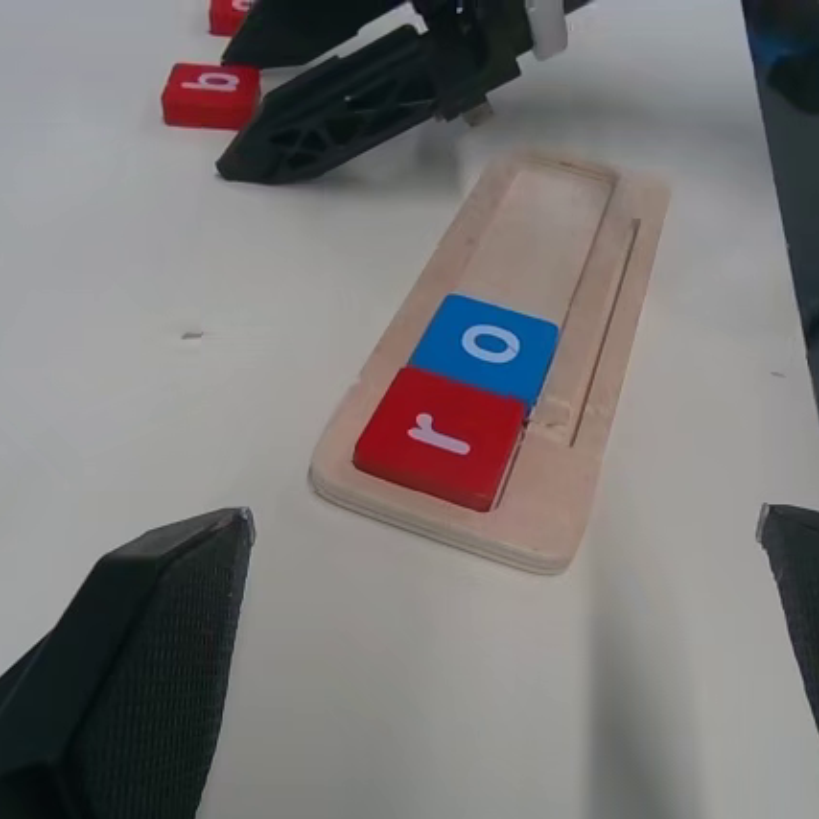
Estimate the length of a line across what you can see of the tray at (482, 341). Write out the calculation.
Physical size ≈ 5.7 cm
Opposite edges: (397, 314), (620, 385)
Size in pixels = √((620 - 397)² + (385 - 314)²) = 234 px
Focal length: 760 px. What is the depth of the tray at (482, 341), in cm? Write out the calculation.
Distance = focal length · physical size / size in pixels = 760 · 5.7 / 234 = 18.5 cm
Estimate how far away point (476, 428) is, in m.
0.158
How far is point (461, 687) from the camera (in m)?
0.134
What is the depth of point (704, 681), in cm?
14.1
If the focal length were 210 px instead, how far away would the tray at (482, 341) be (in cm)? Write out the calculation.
Distance = focal length · physical size / size in pixels = 210 · 5.7 / 234 = 5.1 cm
